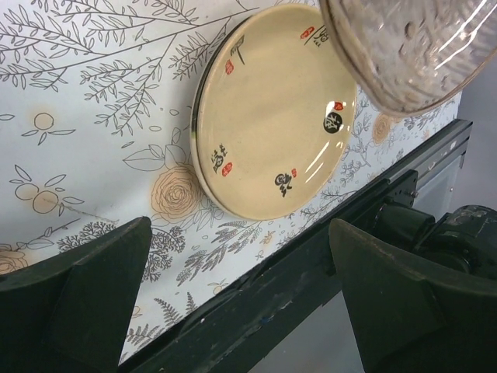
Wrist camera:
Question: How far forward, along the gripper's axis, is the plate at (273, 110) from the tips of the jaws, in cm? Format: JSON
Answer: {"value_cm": 10.5}

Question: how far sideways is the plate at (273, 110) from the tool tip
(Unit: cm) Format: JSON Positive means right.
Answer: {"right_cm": 2.4}

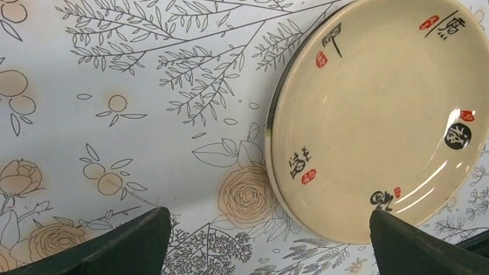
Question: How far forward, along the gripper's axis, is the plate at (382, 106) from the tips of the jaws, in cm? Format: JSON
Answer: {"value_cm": 8.9}

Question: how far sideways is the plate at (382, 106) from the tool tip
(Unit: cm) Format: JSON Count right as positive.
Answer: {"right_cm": 6.9}

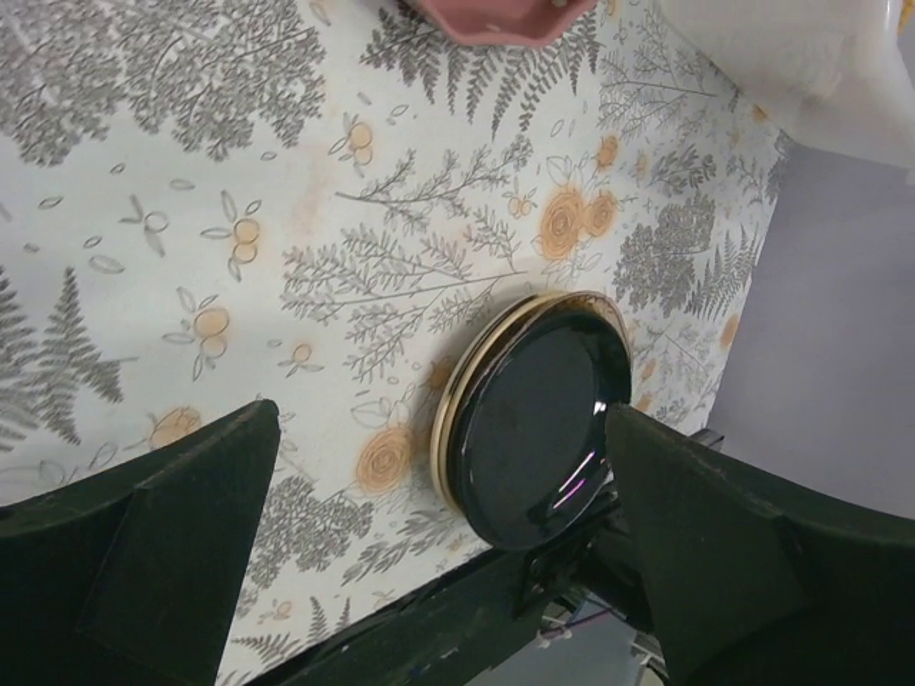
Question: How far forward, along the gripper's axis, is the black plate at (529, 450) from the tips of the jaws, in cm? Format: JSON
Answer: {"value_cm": 9.3}

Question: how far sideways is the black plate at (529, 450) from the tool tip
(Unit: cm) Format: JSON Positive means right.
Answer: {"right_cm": 5.3}

